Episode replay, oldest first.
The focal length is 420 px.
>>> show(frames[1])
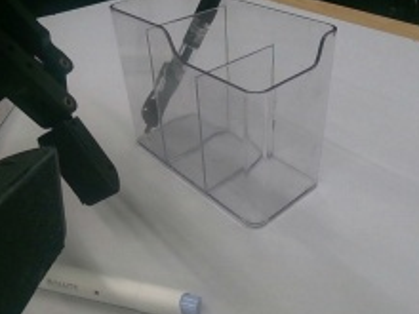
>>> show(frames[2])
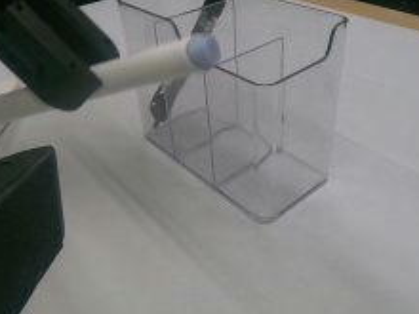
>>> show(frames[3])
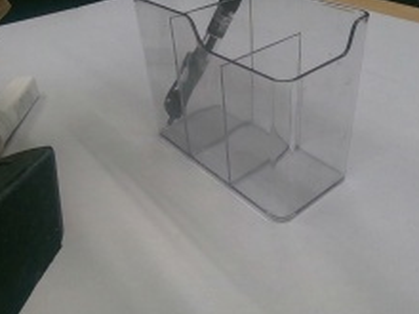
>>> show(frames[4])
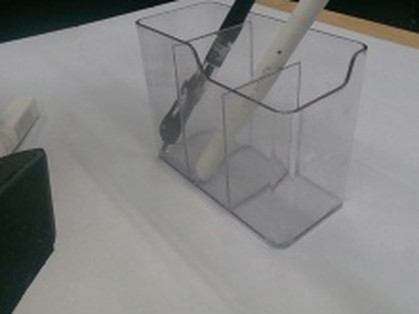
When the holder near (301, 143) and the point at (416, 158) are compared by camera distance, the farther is the point at (416, 158).
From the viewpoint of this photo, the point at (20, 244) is 8 cm away.
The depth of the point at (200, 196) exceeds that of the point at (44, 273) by 4 cm.
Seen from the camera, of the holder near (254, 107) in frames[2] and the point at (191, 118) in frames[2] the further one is the point at (191, 118) in frames[2].
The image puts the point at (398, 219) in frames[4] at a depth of 24 cm.
